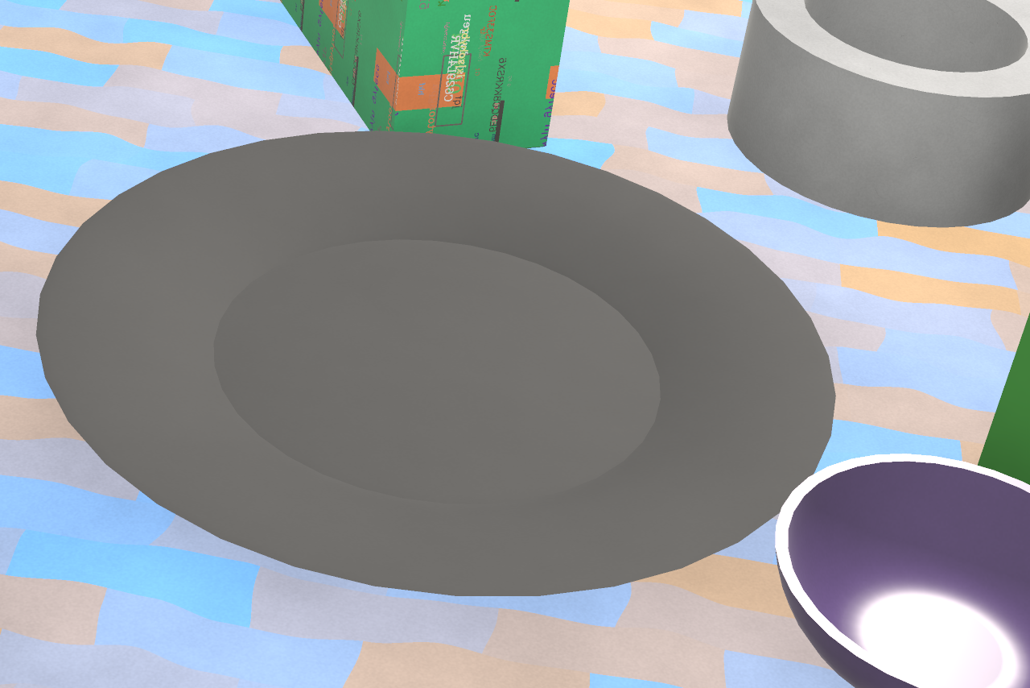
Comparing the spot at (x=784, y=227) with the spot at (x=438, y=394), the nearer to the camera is the spot at (x=438, y=394).
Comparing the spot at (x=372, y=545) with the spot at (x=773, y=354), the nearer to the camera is the spot at (x=372, y=545).
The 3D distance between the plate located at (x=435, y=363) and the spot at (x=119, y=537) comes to 107 millimeters.
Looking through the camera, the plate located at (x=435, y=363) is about 523 millimeters away.
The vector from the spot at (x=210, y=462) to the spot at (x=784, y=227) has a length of 231 millimeters.
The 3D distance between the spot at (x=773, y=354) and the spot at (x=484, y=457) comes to 93 millimeters.
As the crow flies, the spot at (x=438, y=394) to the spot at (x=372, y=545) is 75 millimeters.
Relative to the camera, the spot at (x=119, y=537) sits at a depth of 455 millimeters.
